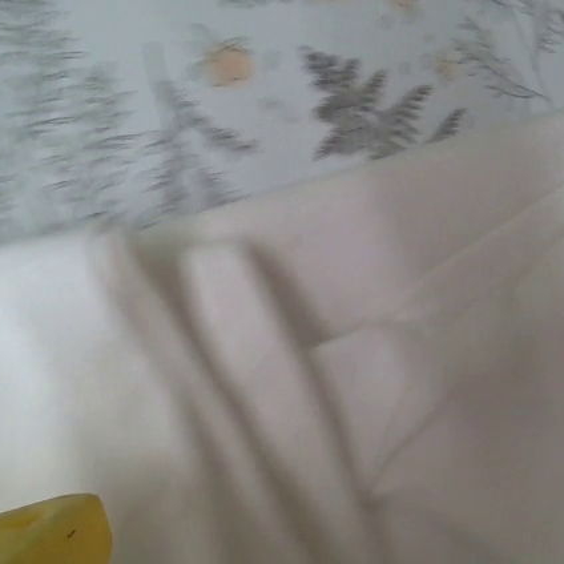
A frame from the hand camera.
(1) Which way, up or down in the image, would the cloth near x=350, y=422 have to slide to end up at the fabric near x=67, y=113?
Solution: up
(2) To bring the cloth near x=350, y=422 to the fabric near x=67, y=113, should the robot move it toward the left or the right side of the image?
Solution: left
